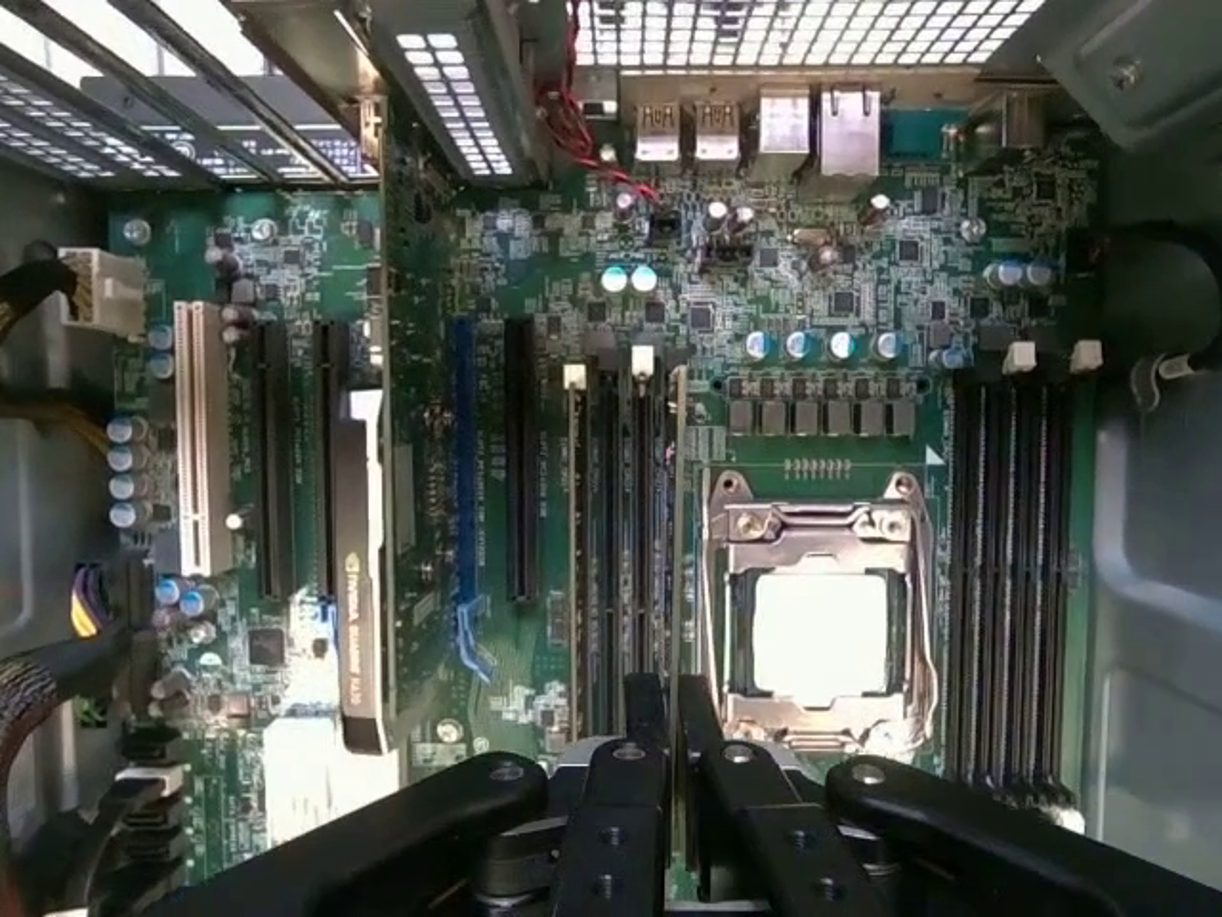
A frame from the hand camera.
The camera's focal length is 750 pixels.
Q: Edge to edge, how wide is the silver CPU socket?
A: Approximately 73 mm
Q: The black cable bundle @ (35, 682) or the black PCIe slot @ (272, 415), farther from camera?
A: The black PCIe slot
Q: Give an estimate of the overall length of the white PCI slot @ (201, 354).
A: Approximately 84 mm
